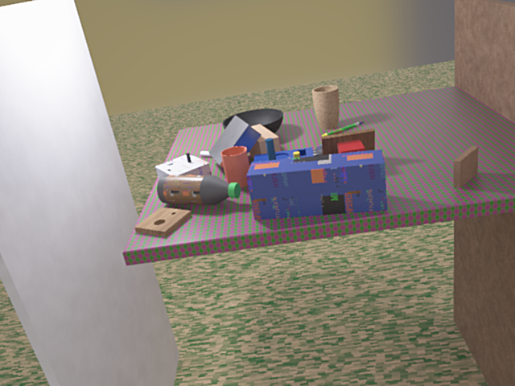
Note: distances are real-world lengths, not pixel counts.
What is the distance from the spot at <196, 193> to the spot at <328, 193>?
26 cm

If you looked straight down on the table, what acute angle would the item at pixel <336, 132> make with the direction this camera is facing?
66°

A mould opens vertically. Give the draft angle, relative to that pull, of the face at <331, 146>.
17°

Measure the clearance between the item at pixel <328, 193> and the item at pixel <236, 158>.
10 cm

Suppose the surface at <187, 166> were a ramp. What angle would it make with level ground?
1°

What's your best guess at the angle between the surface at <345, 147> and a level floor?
2°

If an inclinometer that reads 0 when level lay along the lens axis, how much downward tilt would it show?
25°

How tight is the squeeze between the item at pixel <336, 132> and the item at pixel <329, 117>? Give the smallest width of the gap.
3 cm

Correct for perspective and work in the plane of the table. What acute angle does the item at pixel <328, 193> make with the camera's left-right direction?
8°

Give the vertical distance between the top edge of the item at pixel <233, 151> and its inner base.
7 cm

